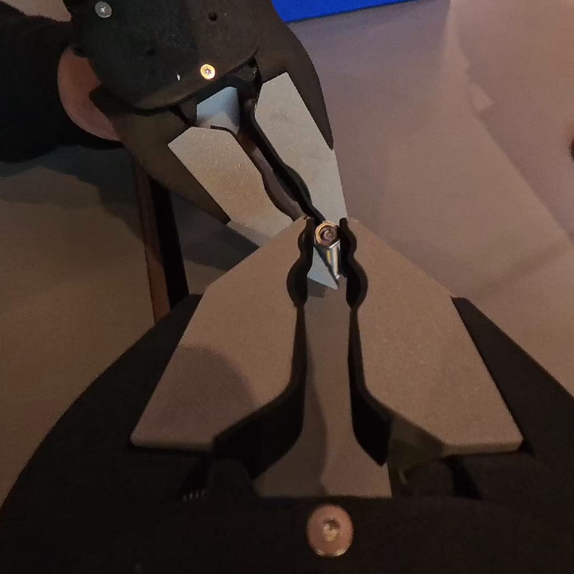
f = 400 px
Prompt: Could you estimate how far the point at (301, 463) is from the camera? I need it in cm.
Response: 18.6 cm

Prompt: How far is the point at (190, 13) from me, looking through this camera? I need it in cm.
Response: 15.9 cm

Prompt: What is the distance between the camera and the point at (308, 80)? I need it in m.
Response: 0.176 m

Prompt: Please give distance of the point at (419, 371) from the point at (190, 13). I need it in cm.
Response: 16.7 cm

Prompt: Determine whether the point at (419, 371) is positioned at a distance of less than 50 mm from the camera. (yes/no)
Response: no

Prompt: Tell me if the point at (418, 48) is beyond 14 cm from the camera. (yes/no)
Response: yes

